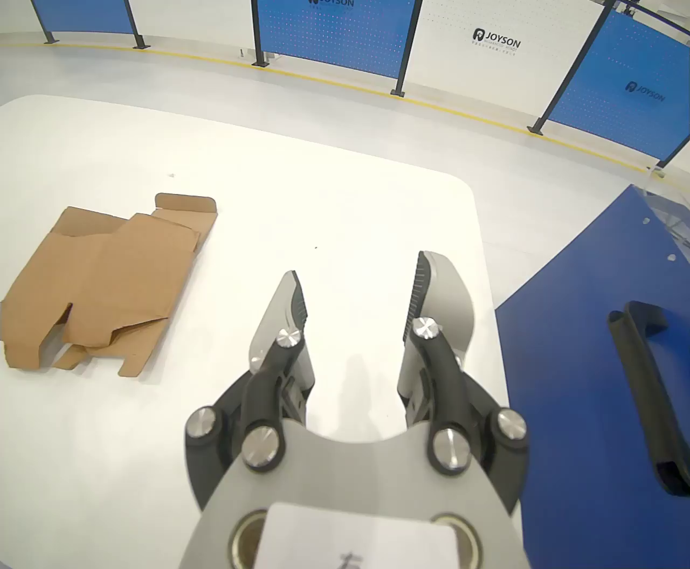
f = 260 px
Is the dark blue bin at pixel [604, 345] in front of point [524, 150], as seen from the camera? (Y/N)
Y.
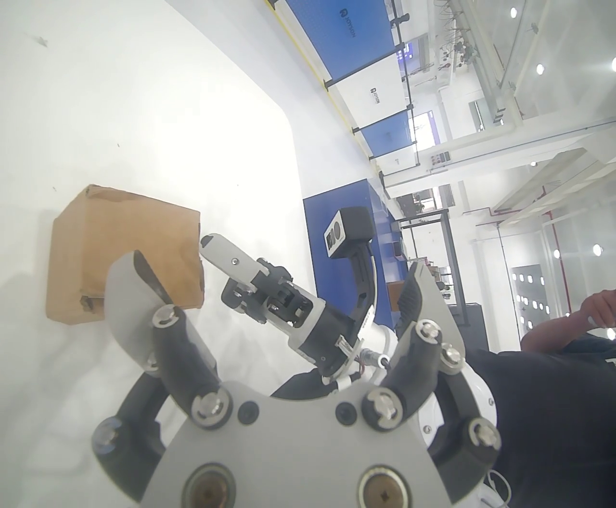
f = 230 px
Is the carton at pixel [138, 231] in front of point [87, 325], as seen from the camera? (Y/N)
Y.
